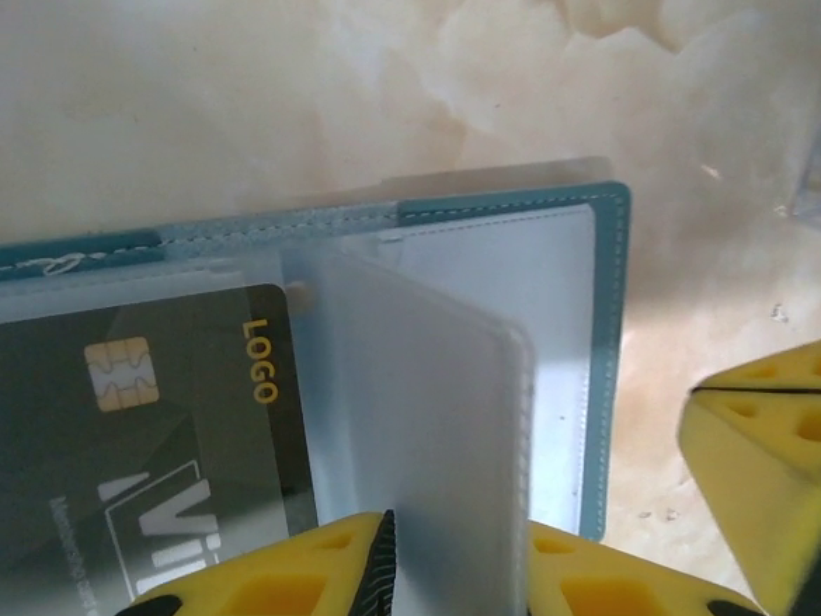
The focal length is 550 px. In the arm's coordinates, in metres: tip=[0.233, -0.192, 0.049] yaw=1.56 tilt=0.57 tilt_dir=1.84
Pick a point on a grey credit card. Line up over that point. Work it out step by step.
Grey credit card: at (155, 456)
Going straight down, the gripper lands at: (357, 451)
Offset right in the picture ≈ -0.040 m
Offset up in the picture ≈ 0.016 m
Picture right, in the arm's axes = (cos(yaw), sin(yaw)) = (cos(1.56), sin(1.56)) = (0.011, 1.000)
Picture up, in the arm's axes = (-sin(yaw), cos(yaw)) = (-1.000, 0.011)
Move = offset right × picture right + offset up × picture up = -0.040 × (0.011, 1.000) + 0.016 × (-1.000, 0.011) = (-0.016, -0.040) m
Goal = tip + move = (0.233, -0.192) + (-0.016, -0.040) = (0.217, -0.232) m
Length of the move = √((-0.016)² + (-0.040)²) = 0.043 m
Lined up before the move (within 0.02 m)? 0.043 ≥ 0.02, so no
